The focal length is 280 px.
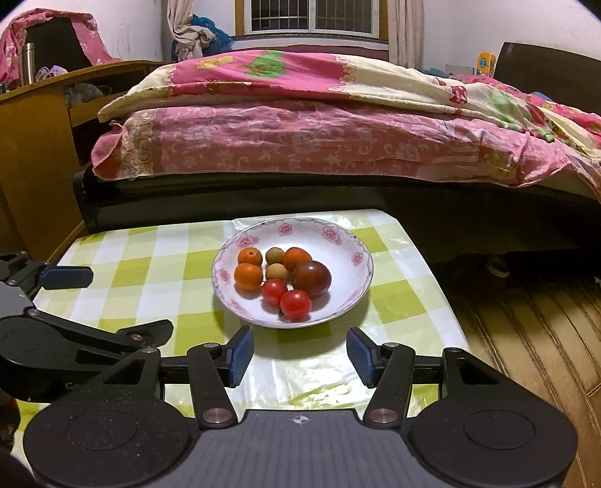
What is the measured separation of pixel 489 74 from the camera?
159.3cm

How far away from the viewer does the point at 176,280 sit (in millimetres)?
334

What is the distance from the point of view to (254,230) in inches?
14.47

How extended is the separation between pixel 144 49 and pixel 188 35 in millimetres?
386

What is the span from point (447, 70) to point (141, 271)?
3139 millimetres

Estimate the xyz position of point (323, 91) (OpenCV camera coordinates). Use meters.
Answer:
(0.034, -0.232, 0.384)

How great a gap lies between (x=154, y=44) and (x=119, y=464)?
2.914m

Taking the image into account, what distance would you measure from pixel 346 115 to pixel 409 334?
316mm

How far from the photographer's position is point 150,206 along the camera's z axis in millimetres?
410

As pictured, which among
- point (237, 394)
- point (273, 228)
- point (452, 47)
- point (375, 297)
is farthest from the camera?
point (452, 47)

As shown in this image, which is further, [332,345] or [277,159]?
[277,159]

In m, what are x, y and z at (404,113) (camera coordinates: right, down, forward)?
(0.167, -0.215, 0.403)

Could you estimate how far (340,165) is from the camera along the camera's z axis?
0.417 metres

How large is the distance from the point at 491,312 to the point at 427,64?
274.3 cm

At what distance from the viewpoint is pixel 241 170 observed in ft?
1.330

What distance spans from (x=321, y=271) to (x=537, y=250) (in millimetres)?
631

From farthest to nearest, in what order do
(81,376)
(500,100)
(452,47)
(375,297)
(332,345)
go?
(452,47), (500,100), (375,297), (332,345), (81,376)

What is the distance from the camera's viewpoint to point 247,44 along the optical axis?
2.146 metres

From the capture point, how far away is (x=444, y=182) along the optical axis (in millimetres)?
431

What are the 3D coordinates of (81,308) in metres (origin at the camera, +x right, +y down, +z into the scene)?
(-0.287, 0.078, 0.282)

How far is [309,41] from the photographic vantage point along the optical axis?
221.4cm

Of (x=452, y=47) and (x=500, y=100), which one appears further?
(x=452, y=47)
